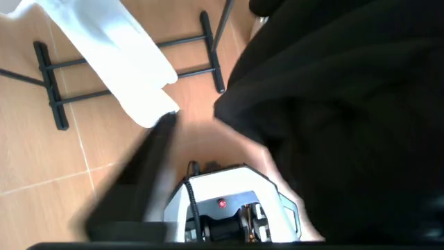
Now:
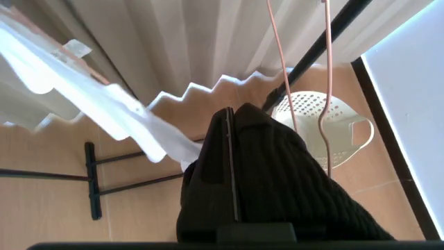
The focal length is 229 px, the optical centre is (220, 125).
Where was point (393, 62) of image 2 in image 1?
out of view
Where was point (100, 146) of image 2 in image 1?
[54, 47]
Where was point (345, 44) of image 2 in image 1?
out of view
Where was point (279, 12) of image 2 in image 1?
out of view
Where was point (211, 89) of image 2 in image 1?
out of view
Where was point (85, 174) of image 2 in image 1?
[40, 78]
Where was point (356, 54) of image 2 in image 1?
out of view
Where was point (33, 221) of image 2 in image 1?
out of view
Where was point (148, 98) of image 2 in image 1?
out of view
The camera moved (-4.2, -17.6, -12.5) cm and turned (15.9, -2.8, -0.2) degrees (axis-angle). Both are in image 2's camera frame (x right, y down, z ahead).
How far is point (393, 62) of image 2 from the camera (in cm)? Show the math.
Match in image 1: out of view, so can't triangulate
Estimated depth: about 127.9 cm
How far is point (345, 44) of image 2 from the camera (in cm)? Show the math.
Match in image 1: out of view, so can't triangulate
Estimated depth: about 126.7 cm
